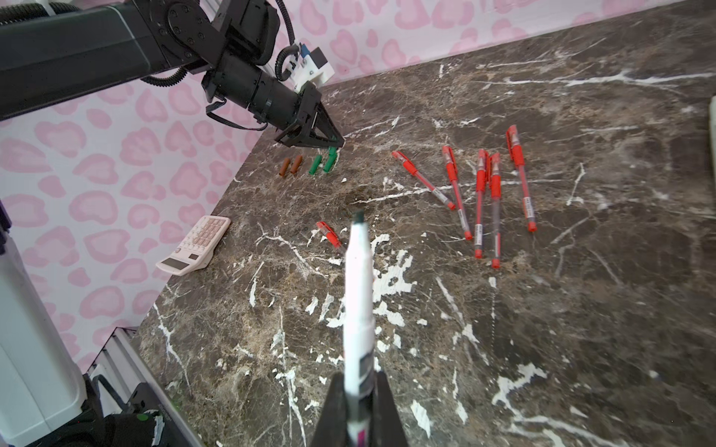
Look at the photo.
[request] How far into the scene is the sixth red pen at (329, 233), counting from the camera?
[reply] 401 millimetres.
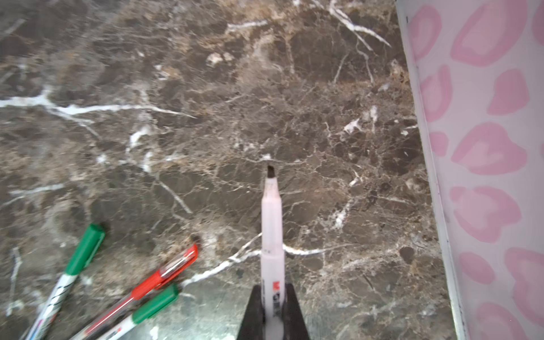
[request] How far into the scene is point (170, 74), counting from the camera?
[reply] 196 millimetres.
